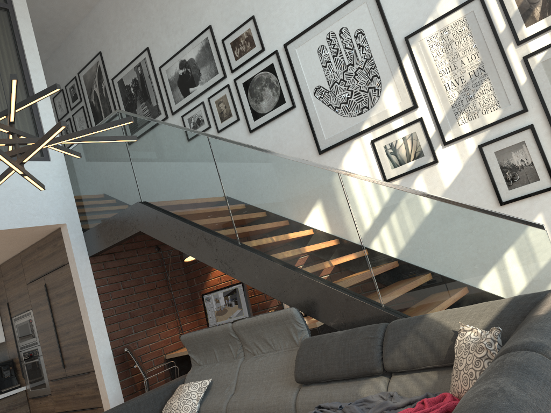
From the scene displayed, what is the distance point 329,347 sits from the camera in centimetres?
296

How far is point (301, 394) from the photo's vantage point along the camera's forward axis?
9.78 feet

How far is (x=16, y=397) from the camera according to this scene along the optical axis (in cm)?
578

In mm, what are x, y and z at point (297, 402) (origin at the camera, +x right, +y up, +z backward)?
(139, -1217, -2962)

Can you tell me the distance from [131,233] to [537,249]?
11.4 ft

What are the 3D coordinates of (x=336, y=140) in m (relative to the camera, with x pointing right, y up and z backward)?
(0.57, 0.62, -4.51)

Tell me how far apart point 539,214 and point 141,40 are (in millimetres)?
5051

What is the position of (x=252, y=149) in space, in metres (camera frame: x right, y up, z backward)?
(-0.18, 0.44, -3.66)

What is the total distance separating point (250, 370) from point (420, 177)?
6.89 ft

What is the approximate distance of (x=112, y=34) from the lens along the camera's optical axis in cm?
655

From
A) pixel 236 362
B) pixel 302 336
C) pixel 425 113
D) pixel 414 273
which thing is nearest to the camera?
pixel 414 273

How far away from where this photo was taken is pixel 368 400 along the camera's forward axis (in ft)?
8.45

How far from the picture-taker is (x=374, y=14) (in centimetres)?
419

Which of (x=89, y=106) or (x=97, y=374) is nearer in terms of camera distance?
(x=97, y=374)

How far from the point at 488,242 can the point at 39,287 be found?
4.87m

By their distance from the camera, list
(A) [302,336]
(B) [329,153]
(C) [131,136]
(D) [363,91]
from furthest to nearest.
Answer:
(B) [329,153] → (D) [363,91] → (A) [302,336] → (C) [131,136]

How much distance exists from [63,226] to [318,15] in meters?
3.38

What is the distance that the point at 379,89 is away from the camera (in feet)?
13.8

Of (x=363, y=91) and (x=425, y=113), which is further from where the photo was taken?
(x=363, y=91)

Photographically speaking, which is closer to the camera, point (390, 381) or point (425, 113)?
point (390, 381)

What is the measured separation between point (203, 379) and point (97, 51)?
5.07 meters

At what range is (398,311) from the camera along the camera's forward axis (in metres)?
3.02

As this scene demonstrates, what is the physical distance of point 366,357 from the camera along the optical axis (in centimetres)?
273
